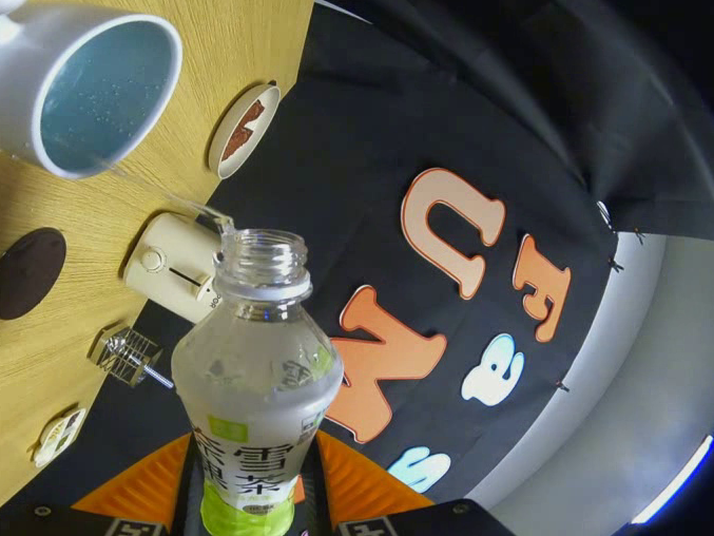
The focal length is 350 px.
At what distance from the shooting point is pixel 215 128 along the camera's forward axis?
471 mm

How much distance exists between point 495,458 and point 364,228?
0.999 m

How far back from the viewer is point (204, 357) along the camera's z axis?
0.285 feet

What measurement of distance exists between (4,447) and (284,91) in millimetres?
969

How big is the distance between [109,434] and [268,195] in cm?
77.1

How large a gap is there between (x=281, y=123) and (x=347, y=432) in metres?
0.864

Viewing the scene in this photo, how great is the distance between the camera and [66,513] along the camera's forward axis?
0.042 metres

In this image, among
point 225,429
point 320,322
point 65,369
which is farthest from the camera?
point 320,322

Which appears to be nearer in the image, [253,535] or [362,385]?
[253,535]

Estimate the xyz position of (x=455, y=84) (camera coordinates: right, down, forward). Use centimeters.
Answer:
(35.3, -63.8, 90.5)

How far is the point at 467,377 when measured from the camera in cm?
89.3

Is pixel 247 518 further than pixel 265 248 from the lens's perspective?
Yes

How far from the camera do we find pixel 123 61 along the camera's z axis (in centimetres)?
9.2

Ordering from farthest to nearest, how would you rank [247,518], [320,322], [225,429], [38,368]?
[320,322] → [38,368] → [247,518] → [225,429]

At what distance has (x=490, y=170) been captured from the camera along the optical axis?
92.7 cm

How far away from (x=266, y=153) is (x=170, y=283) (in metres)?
0.458

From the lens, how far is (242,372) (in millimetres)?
85

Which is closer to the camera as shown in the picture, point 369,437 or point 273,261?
point 273,261

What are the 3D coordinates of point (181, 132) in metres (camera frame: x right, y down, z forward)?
(-0.211, -0.208, 0.374)

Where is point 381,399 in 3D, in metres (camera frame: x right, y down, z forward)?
(0.077, 0.365, 0.803)

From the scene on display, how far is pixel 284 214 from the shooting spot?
72.8cm

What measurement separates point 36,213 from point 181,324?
0.529m

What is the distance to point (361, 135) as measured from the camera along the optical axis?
79.4 cm
